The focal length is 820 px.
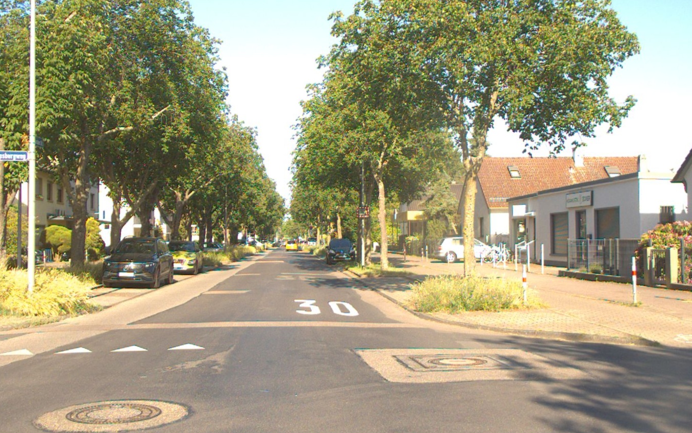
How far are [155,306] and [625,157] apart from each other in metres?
44.0

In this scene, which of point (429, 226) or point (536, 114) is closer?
point (536, 114)

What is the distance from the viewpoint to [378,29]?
61.2 ft

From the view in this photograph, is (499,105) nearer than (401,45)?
No

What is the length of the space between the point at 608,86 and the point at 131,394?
40.9ft

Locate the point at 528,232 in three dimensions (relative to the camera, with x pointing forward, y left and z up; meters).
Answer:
(43.91, -9.66, -0.79)

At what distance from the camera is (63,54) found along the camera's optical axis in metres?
20.6

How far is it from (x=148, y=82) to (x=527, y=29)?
16.5 meters

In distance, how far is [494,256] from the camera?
39.8m

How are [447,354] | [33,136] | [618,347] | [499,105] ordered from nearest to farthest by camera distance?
[447,354] < [618,347] < [499,105] < [33,136]

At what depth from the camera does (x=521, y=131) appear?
20463mm

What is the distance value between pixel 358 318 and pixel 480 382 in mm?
7715

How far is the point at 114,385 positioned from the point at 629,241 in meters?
21.4

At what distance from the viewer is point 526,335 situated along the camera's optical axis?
1359 centimetres

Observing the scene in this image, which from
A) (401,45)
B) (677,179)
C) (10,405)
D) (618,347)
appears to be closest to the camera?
(10,405)

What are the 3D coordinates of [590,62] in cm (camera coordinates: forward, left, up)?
(1703, -500, 300)

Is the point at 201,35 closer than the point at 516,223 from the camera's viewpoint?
Yes

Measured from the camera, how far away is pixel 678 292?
66.1 feet

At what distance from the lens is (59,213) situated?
58.2 m

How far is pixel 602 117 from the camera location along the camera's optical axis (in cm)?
1889

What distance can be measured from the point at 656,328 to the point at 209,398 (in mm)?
9005

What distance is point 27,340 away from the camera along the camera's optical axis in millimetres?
12920

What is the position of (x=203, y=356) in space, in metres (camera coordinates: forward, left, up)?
(10.53, 1.83, -1.71)
